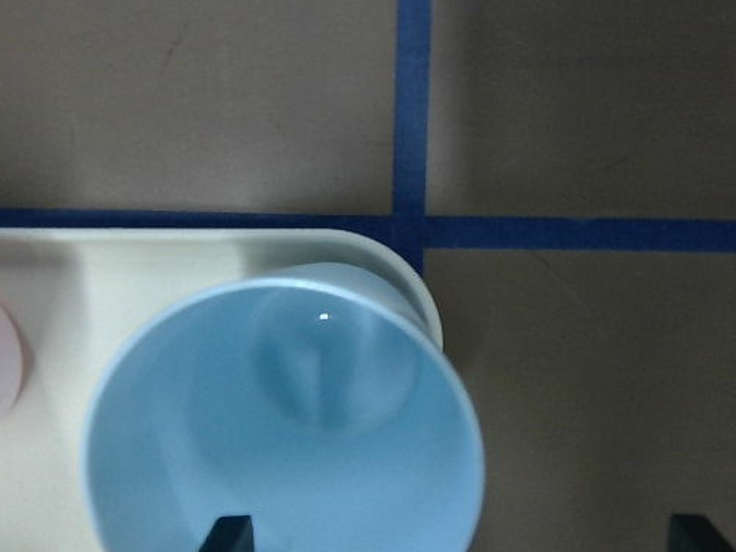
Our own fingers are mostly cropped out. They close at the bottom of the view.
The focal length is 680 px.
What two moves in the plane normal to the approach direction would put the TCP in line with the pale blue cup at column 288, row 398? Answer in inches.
2.1 inches left / 0.6 inches up

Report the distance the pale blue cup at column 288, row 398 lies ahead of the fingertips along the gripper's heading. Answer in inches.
2.1 inches

